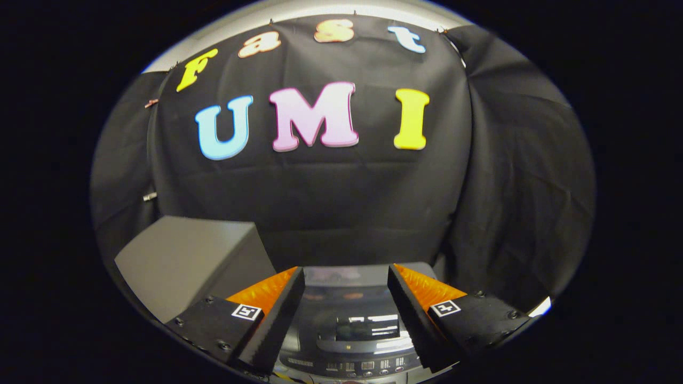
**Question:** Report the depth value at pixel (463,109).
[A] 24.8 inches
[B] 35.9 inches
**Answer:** A

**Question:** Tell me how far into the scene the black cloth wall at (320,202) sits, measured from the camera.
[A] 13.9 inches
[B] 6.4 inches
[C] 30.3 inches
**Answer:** C

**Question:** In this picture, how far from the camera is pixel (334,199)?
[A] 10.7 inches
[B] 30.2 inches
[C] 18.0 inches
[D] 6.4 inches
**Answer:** B

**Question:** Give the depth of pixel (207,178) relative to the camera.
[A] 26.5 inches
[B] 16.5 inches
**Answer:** A

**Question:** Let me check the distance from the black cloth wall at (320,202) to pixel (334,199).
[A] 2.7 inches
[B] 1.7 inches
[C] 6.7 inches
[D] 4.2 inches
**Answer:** A

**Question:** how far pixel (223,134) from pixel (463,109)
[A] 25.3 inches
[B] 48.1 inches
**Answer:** B

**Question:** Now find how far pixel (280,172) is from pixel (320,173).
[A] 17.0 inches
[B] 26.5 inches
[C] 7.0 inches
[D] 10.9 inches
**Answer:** C

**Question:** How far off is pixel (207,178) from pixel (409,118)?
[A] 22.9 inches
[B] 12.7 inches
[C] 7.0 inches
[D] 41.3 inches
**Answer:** D

